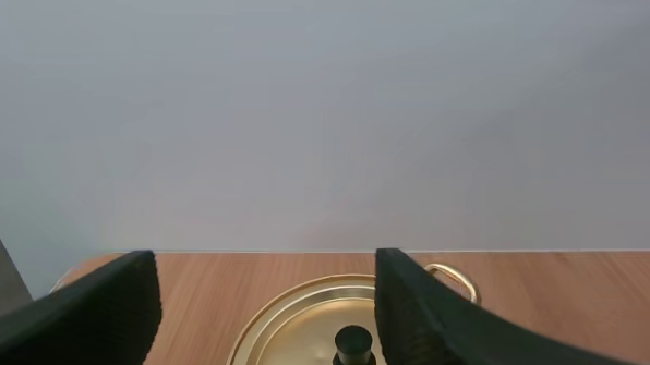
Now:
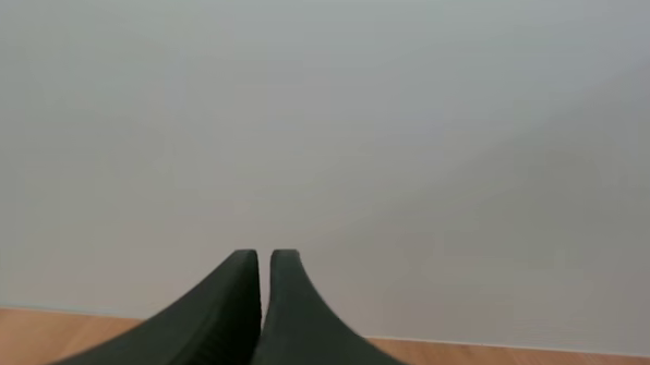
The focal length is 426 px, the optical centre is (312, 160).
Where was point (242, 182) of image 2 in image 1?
[310, 117]
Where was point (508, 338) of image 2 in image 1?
[609, 242]
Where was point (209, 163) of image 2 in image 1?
[274, 103]
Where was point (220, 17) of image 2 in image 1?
out of view
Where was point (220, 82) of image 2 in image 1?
[271, 15]
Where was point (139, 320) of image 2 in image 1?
[234, 255]
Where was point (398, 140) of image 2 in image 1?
[475, 49]
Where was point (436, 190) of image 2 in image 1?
[523, 98]
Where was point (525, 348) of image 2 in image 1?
[628, 250]
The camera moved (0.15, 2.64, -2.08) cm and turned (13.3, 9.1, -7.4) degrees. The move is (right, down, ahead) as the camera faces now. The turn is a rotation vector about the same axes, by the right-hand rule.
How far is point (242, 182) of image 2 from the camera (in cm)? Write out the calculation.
Match in image 1: (310, 117)
Lens distortion: small
With the camera's turn undone = (310, 117) rotated by (-13.3, -9.1, 7.4) degrees = (241, 212)
Disparity in y = 212 − 182 = 30 px
Pixels from centre = 212 − 160 = 52 px
Depth = (focal length × move down − pixels from centre × move ahead) / disparity = (426 × 2.64 − 52 × (-2.08)) / 30 = (1124.64 − (-108.16)) / 30 = 1232.8 / 30 = 41.1 cm
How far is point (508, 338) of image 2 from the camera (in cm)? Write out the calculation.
Match in image 1: (609, 242)
Lens distortion: small
With the camera's turn undone = (609, 242) rotated by (-13.3, -9.1, 7.4) degrees = (518, 372)
Disparity in y = 372 − 338 = 34 px
Pixels from centre = 372 − 160 = 212 px
Depth = (focal length × move down − pixels from centre × move ahead) / disparity = (426 × 2.64 − 212 × (-2.08)) / 34 = (1124.64 − (-440.96)) / 34 = 1565.6 / 34 = 46.0 cm
